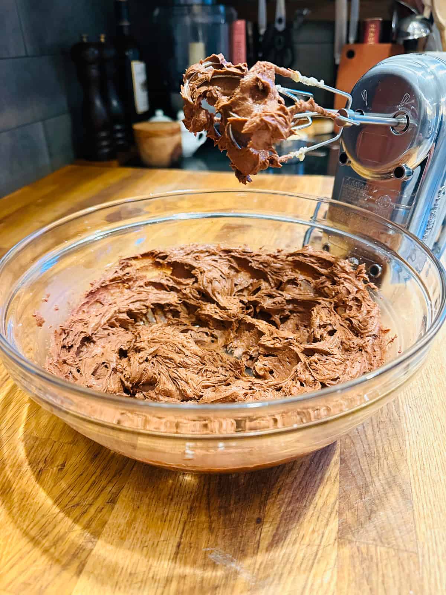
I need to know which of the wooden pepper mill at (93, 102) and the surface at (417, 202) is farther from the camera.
the wooden pepper mill at (93, 102)

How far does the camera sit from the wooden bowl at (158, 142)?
roughly 134.2 centimeters

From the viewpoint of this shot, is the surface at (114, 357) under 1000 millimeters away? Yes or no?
yes

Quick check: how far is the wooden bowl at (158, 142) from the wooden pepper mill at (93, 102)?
roughly 17.4 centimeters

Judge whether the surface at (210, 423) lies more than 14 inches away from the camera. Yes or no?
yes

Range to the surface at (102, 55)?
roughly 131.0 centimeters

